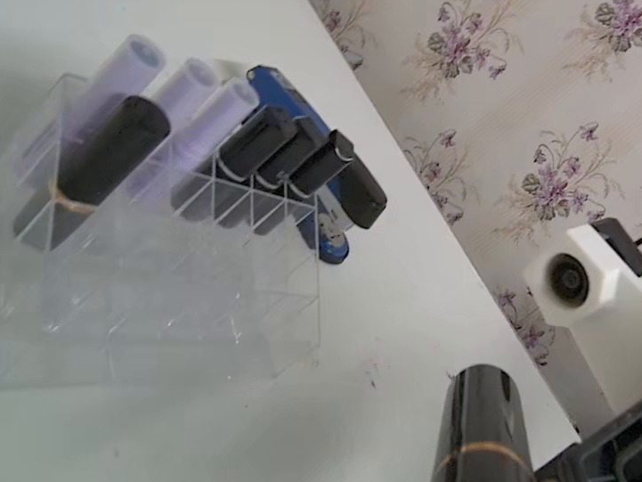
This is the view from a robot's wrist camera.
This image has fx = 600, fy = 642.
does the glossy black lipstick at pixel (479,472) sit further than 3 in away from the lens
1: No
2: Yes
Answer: 2
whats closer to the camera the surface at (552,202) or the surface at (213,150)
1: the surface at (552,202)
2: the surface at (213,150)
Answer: 2
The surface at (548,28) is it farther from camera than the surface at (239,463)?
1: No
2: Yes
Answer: 2
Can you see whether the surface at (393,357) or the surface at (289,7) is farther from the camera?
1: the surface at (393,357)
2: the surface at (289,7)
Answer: 2
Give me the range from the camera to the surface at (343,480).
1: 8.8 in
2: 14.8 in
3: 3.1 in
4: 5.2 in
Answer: 2
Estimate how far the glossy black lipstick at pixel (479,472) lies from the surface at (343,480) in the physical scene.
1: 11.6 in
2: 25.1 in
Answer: 1
